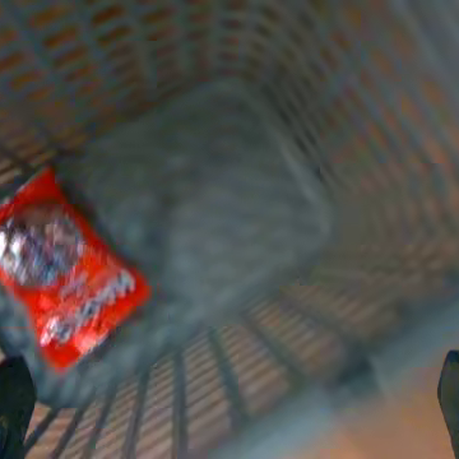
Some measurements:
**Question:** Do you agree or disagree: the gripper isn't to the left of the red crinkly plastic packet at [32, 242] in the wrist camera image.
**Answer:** agree

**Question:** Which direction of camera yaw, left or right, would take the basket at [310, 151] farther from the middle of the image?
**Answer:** left

